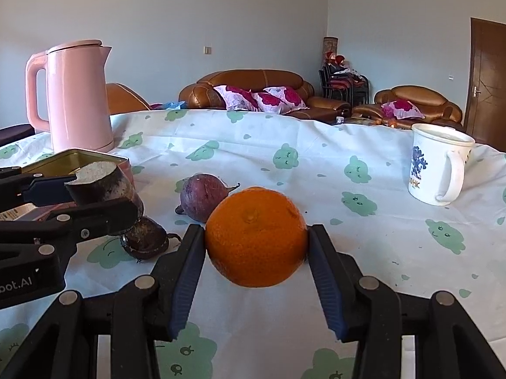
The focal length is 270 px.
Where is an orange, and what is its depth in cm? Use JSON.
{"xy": [257, 230], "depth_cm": 10.4}
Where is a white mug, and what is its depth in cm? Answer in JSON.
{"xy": [441, 149], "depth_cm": 27.7}
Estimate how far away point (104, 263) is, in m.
0.20
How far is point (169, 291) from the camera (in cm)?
7.4
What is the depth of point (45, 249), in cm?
7.4
